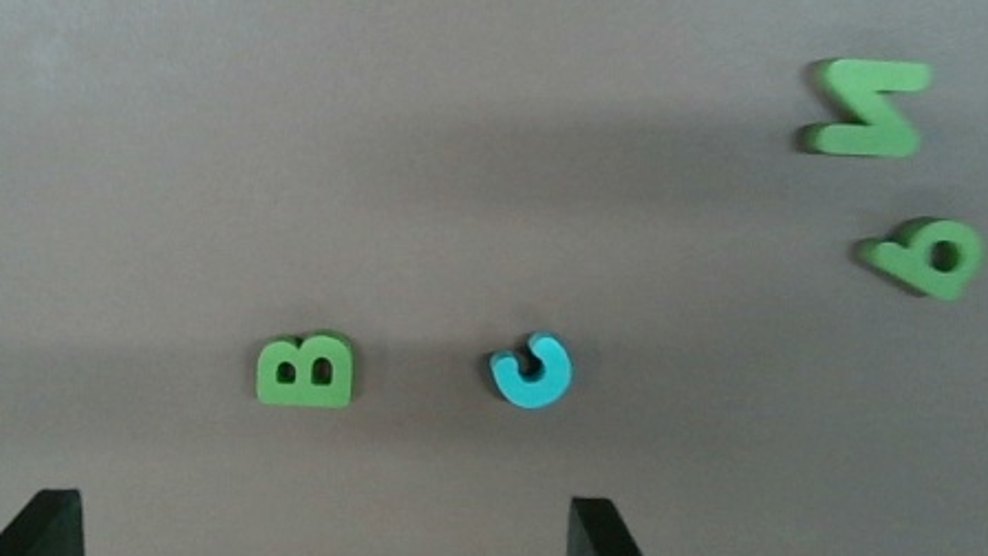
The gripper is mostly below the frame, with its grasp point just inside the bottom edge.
| the green foam letter at <933, 257> left-right offset from the fingertips | 7.7 in to the right. |
| fingertip advance needed to reach the green foam letter at <933, 257> | 4.9 in. |
| Fingers up or down in cam image for the green foam letter at <933, 257> | Up. |
